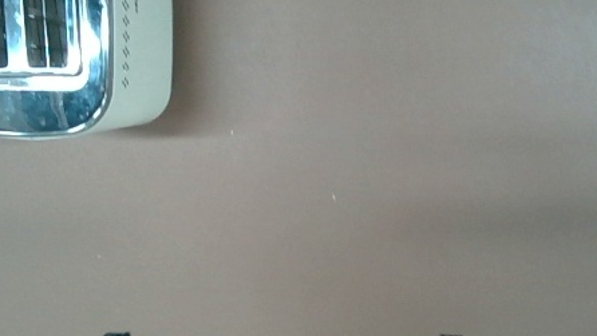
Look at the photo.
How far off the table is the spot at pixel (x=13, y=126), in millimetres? Approximately 176 mm
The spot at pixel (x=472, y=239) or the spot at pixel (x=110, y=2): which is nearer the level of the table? The spot at pixel (x=472, y=239)
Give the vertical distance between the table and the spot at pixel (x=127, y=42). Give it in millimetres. Approximately 143 mm
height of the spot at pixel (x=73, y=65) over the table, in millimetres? Approximately 175 mm
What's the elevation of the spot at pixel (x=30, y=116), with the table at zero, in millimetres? Approximately 176 mm
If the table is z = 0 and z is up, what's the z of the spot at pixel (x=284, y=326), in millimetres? Approximately 0 mm
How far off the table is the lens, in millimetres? Approximately 596 mm
